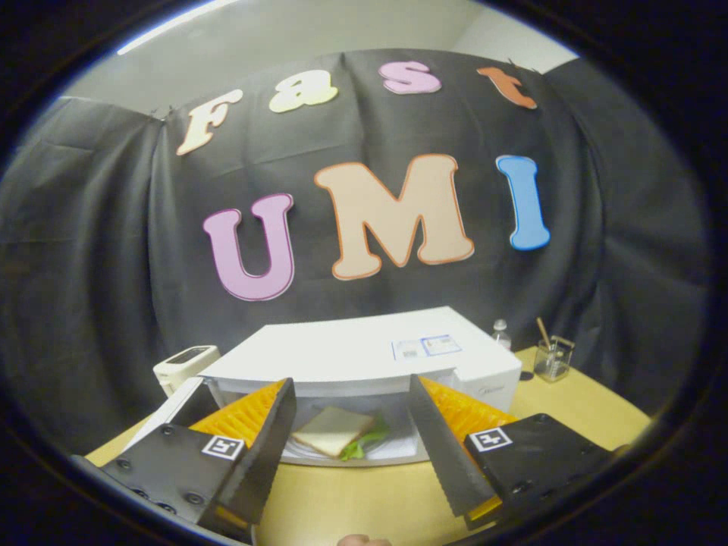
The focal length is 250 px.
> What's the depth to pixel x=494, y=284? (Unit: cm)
57.8 centimeters
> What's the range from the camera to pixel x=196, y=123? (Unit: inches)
22.0 inches
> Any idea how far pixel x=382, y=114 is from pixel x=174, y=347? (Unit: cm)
108.1 centimeters
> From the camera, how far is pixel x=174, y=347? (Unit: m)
0.610 meters
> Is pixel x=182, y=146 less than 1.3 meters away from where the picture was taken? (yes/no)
Yes
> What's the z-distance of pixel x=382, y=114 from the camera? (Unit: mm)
536 millimeters
